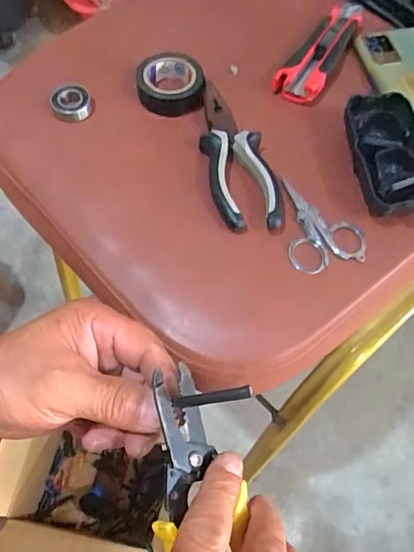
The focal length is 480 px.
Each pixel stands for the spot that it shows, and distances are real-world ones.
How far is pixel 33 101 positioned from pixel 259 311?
0.869 feet

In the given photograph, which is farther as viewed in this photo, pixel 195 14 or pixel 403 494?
pixel 403 494

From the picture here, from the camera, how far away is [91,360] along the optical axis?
0.844 ft

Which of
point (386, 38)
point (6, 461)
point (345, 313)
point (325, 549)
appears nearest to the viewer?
point (345, 313)

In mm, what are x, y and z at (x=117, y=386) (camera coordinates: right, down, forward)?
(-47, 59, 247)

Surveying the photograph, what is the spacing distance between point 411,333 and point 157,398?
67.0 centimetres

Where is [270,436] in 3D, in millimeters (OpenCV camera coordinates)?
(63, 161, 464)

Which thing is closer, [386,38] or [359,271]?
[359,271]

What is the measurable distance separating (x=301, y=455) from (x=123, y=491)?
0.887ft

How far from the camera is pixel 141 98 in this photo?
17.32 inches

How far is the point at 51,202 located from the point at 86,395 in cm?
20.1

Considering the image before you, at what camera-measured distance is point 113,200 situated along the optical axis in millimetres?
394

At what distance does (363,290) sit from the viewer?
1.168 ft

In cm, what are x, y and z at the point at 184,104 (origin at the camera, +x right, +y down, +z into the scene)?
(-1.9, -14.0, 43.7)

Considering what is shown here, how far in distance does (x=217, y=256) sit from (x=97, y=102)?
0.599 ft

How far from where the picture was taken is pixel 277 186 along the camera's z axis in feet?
1.27

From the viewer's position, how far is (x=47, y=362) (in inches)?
9.34

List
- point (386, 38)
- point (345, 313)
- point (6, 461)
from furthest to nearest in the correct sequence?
1. point (6, 461)
2. point (386, 38)
3. point (345, 313)

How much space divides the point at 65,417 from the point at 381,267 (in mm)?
250

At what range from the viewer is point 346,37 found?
1.561 ft

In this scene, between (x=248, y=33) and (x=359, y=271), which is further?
(x=248, y=33)

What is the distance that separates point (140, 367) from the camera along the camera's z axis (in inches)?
10.35

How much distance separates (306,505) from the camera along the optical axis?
2.213 ft
